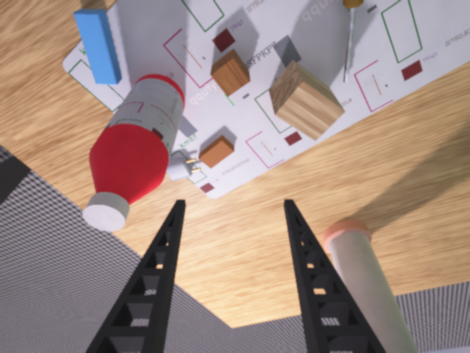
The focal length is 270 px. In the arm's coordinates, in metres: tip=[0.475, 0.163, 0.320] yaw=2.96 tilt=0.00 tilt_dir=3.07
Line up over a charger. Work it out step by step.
Charger: pixel (180, 168)
Spot straight below the gripper: (233, 43)
Error right in the picture ≈ -0.080 m
Error up in the picture ≈ -0.168 m
Picture right, in the arm's axes = (cos(yaw), sin(yaw)) = (cos(2.96), sin(2.96)) = (-0.984, 0.181)
Picture up, in the arm's axes = (-sin(yaw), cos(yaw)) = (-0.181, -0.984)
Move = error right × picture right + error up × picture up = -0.080 × (-0.984, 0.181) + (-0.168) × (-0.181, -0.984) = (0.109, 0.151) m
New position = tip + move = (0.475, 0.163) + (0.109, 0.151) = (0.584, 0.314) m
Distance to move = √(0.109² + 0.151²) = 0.186 m
Lined up before the move (within 0.02 m)? 0.186 ≥ 0.02, so no
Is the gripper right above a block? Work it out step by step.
Block: pixel (230, 73)
Spot straight below the gripper: (233, 43)
Error right in the picture ≈ -0.003 m
Error up in the picture ≈ -0.021 m
Picture right, in the arm's axes = (cos(yaw), sin(yaw)) = (cos(2.96), sin(2.96)) = (-0.984, 0.181)
Picture up, in the arm's axes = (-sin(yaw), cos(yaw)) = (-0.181, -0.984)
Move = error right × picture right + error up × picture up = -0.003 × (-0.984, 0.181) + (-0.021) × (-0.181, -0.984) = (0.007, 0.020) m
New position = tip + move = (0.475, 0.163) + (0.007, 0.020) = (0.482, 0.183) m
Distance to move = √(0.007² + 0.020²) = 0.021 m
Lined up (within 0.02 m)? 0.021 ≥ 0.02, so no
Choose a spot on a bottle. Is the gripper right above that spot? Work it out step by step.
Bottle: pixel (133, 150)
Spot straight below the gripper: (233, 43)
Error right in the picture ≈ -0.083 m
Error up in the picture ≈ -0.042 m
Picture right, in the arm's axes = (cos(yaw), sin(yaw)) = (cos(2.96), sin(2.96)) = (-0.984, 0.181)
Picture up, in the arm's axes = (-sin(yaw), cos(yaw)) = (-0.181, -0.984)
Move = error right × picture right + error up × picture up = -0.083 × (-0.984, 0.181) + (-0.042) × (-0.181, -0.984) = (0.089, 0.026) m
New position = tip + move = (0.475, 0.163) + (0.089, 0.026) = (0.564, 0.189) m
Distance to move = √(0.089² + 0.026²) = 0.093 m
Lined up (within 0.02 m)? 0.093 ≥ 0.02, so no
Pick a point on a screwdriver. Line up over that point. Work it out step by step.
Screwdriver: pixel (350, 33)
Spot straight below the gripper: (233, 43)
Error right in the picture ≈ 0.125 m
Error up in the picture ≈ 0.014 m
Picture right, in the arm's axes = (cos(yaw), sin(yaw)) = (cos(2.96), sin(2.96)) = (-0.984, 0.181)
Picture up, in the arm's axes = (-sin(yaw), cos(yaw)) = (-0.181, -0.984)
Move = error right × picture right + error up × picture up = 0.125 × (-0.984, 0.181) + 0.014 × (-0.181, -0.984) = (-0.126, 0.009) m
New position = tip + move = (0.475, 0.163) + (-0.126, 0.009) = (0.349, 0.172) m
Distance to move = √((-0.126)² + 0.009²) = 0.126 m
Lined up before the move (within 0.02 m)? 0.126 ≥ 0.02, so no
